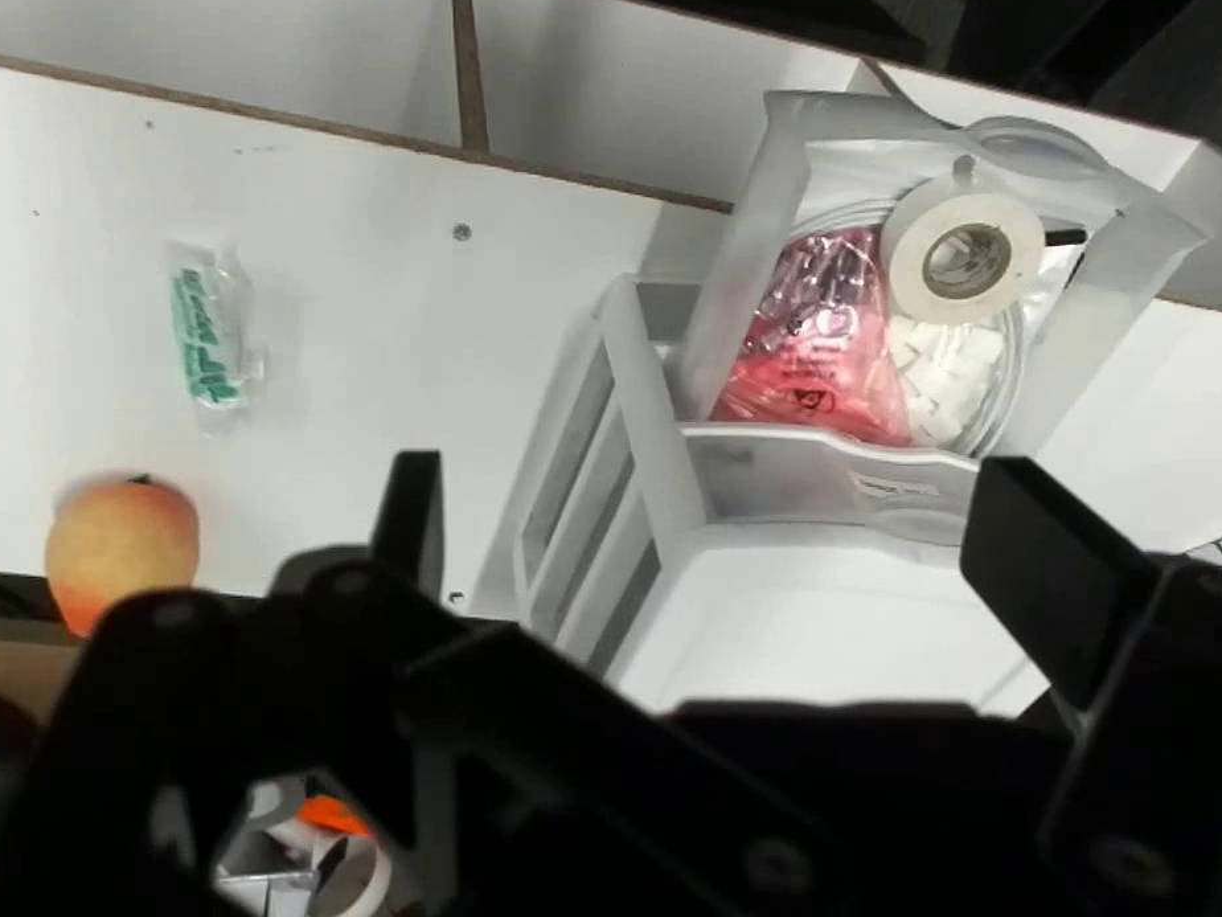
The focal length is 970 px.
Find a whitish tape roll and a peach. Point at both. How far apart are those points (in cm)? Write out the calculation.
Whitish tape roll: pixel (966, 233), depth: about 36.3 cm
Peach: pixel (124, 528), depth: about 48.1 cm
Offset in the image plane: about 38.2 cm
Depth offset = 48.1 - 36.3 = 11.8 cm
Straight-line distance = sqrt(offset in the image plane^2 + depth offset^2) = sqrt(38.2^2 + 11.8^2) = 40.0 cm
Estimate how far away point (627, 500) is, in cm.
40.0
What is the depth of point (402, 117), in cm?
69.8
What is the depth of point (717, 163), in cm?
73.8
